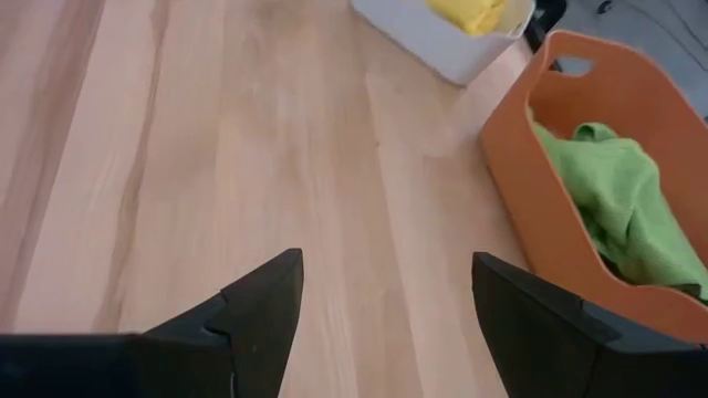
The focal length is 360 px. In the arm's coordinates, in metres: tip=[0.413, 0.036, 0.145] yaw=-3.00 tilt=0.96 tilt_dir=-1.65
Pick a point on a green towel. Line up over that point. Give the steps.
Green towel: at (605, 169)
Spot straight below the gripper: (301, 346)
Offset right in the picture ≈ 0.227 m
Offset up in the picture ≈ 0.137 m
Picture right, in the arm's axes = (cos(yaw), sin(yaw)) = (cos(-3.00), sin(-3.00)) = (-0.990, -0.141)
Picture up, in the arm's axes = (-sin(yaw), cos(yaw)) = (0.141, -0.990)
Move = offset right × picture right + offset up × picture up = 0.227 × (-0.990, -0.141) + 0.137 × (0.141, -0.990) = (-0.205, -0.168) m
Goal = tip + move = (0.413, 0.036) + (-0.205, -0.168) = (0.208, -0.132) m
Distance to move = √((-0.205)² + (-0.168)²) = 0.265 m
Lined up before the move (within 0.02 m)? 0.265 ≥ 0.02, so no
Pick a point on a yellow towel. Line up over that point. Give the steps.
Yellow towel: at (468, 18)
Spot straight below the gripper: (301, 346)
Offset right in the picture ≈ 0.134 m
Offset up in the picture ≈ 0.320 m
Picture right, in the arm's axes = (cos(yaw), sin(yaw)) = (cos(-3.00), sin(-3.00)) = (-0.990, -0.141)
Picture up, in the arm's axes = (-sin(yaw), cos(yaw)) = (0.141, -0.990)
Move = offset right × picture right + offset up × picture up = 0.134 × (-0.990, -0.141) + 0.320 × (0.141, -0.990) = (-0.088, -0.336) m
Goal = tip + move = (0.413, 0.036) + (-0.088, -0.336) = (0.325, -0.300) m
Distance to move = √((-0.088)² + (-0.336)²) = 0.347 m
Lined up before the move (within 0.02 m)? 0.347 ≥ 0.02, so no
